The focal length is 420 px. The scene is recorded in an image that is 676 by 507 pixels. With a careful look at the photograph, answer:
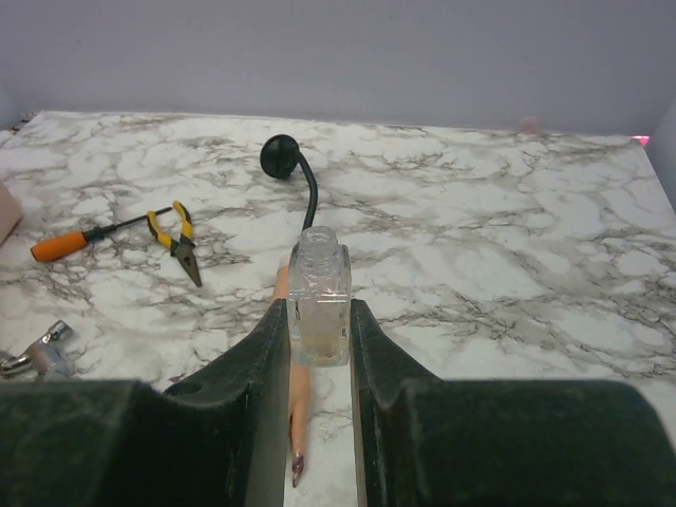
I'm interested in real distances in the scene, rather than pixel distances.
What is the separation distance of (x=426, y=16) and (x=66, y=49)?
62.9 cm

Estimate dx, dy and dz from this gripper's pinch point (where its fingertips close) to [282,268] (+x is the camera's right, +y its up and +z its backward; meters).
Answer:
(-0.062, 0.004, -0.336)

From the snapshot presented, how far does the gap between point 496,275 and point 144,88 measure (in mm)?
702

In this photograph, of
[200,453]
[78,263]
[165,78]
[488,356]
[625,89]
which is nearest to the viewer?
[200,453]

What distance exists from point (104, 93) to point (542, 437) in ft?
3.123

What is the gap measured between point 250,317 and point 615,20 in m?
0.624

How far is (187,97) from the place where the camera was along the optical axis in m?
0.768

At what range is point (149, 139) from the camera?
0.739 metres

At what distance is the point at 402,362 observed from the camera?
9.0 cm

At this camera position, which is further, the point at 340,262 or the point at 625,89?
the point at 625,89

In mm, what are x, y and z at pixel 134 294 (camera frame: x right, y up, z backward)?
(-260, -49, -521)

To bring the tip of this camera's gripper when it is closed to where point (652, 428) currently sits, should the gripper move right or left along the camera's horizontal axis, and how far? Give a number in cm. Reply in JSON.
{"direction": "right", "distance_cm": 3.0}

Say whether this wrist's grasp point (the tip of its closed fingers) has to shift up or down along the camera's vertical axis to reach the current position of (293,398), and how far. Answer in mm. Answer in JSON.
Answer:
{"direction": "down", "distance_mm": 118}

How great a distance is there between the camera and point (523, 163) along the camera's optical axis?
0.645 meters

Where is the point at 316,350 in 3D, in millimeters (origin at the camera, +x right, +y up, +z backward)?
(-8, -32, -139)

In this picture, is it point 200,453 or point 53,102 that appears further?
point 53,102

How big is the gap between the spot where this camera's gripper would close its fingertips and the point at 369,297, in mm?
355

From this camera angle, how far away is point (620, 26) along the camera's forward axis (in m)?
0.564

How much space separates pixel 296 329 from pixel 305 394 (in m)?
0.291

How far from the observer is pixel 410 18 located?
59.9 cm

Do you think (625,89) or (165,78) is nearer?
(625,89)

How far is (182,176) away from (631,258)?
652mm

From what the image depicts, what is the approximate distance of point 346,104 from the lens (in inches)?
28.51

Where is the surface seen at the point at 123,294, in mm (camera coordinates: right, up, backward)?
(-276, -49, -522)

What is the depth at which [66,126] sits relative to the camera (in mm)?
787

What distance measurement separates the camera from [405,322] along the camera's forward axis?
0.475 meters

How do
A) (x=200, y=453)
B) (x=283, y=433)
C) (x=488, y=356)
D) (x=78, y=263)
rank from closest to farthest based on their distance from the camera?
(x=200, y=453) < (x=283, y=433) < (x=488, y=356) < (x=78, y=263)
